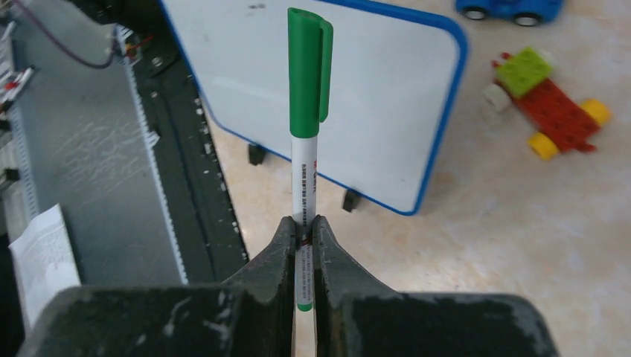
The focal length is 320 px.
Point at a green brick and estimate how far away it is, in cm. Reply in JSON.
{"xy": [524, 71], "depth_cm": 28.3}
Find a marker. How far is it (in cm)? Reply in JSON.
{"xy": [309, 27], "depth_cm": 9.6}
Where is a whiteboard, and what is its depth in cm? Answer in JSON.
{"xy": [399, 46], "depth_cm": 20.5}
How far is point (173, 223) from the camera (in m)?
0.509
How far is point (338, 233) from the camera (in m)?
0.401
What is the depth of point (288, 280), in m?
0.077
